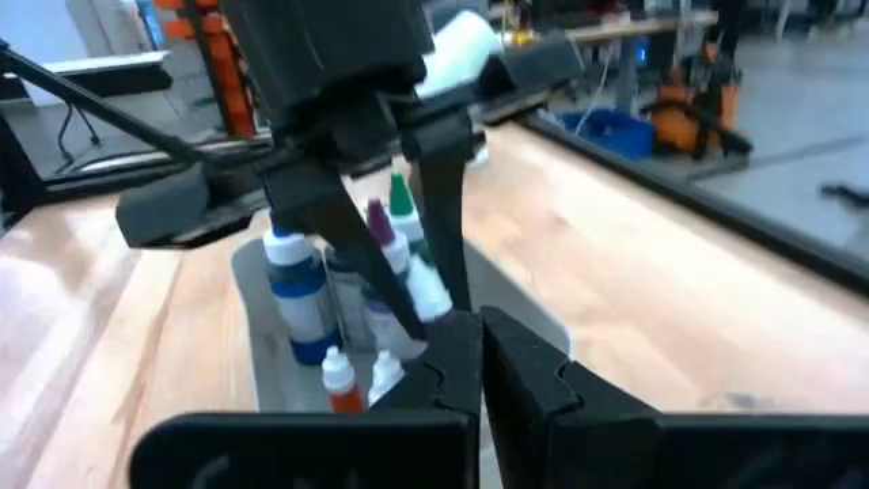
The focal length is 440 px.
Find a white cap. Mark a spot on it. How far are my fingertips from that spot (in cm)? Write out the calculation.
Where the fingertips would meet: at (478, 322), depth ≈ 10.9 cm
White cap: at (429, 294), depth ≈ 18.7 cm
Ahead = object depth − fingertip depth = 18.7 − 10.9 = 7.8 cm
Right of the fingertips ≈ -1.3 cm
Down from the fingertips ≈ 0.1 cm
Total distance = √(ahead² + right² + down²) = √(7.8² + (-1.3)² + 0.1²) = 7.9 cm
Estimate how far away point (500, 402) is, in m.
0.084
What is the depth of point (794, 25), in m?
3.979
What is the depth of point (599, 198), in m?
0.542
